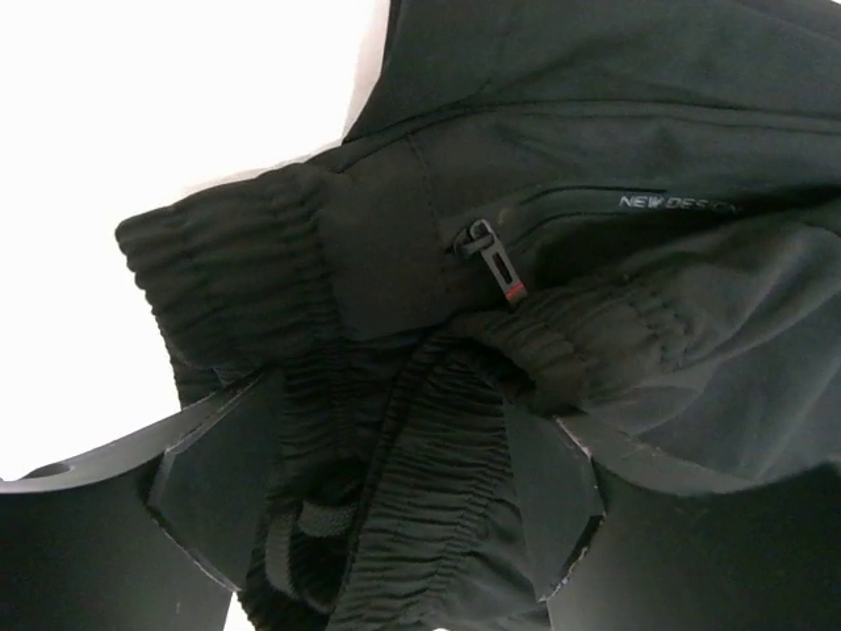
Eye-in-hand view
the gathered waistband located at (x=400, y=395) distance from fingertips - 6 mm
